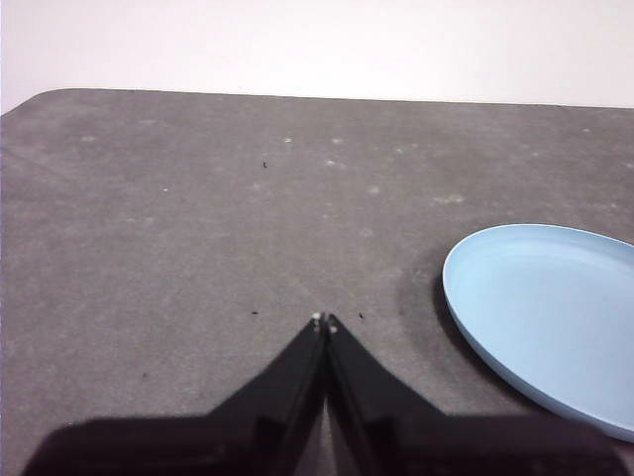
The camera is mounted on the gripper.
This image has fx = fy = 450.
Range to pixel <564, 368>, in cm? About 27.7 cm.
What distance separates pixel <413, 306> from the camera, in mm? About 321 mm.
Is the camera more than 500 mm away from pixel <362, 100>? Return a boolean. True
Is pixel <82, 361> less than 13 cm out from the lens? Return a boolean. False
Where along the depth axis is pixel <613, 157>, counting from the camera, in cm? About 60.9 cm.
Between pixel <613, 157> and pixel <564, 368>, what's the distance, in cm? About 45.3 cm.
